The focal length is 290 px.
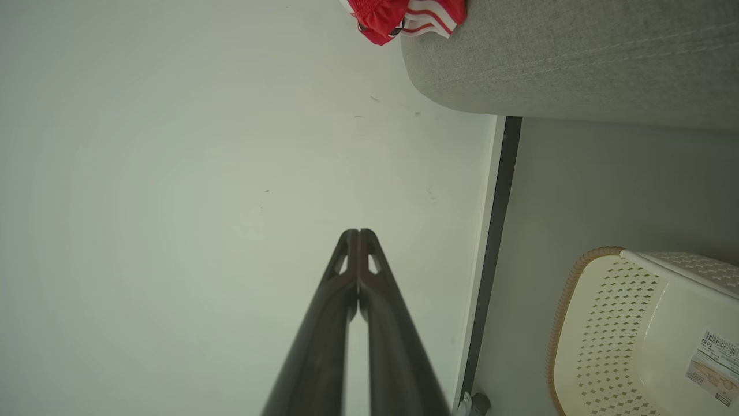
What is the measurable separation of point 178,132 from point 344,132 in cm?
33.8

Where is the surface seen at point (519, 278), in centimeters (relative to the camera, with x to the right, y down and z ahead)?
(37.1, 11.9, 68.5)

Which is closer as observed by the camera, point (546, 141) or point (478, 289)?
point (546, 141)

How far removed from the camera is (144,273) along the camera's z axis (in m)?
0.667

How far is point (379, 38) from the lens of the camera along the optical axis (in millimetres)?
298

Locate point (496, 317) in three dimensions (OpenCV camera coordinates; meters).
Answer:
(0.361, 0.250, 0.790)

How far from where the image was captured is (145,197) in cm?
59.4

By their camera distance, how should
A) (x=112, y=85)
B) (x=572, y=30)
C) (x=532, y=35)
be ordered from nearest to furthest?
(x=572, y=30) < (x=532, y=35) < (x=112, y=85)

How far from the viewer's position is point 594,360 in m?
0.421

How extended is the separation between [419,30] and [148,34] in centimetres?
50.3

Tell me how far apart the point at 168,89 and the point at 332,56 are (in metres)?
0.323

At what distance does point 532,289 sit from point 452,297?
0.222 meters

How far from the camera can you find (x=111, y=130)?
52.8cm

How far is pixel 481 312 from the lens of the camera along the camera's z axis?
0.836 metres

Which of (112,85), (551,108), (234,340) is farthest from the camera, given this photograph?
(234,340)

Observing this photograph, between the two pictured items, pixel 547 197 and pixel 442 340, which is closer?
pixel 547 197

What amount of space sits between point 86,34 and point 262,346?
802 millimetres

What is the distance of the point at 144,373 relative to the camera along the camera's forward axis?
2.651 feet

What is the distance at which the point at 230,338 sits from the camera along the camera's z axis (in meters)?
0.785

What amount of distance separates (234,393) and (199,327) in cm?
29.4

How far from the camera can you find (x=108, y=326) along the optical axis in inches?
28.45

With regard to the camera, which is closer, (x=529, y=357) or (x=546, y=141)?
(x=546, y=141)

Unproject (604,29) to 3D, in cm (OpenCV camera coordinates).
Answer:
(11.8, -10.1, 13.2)
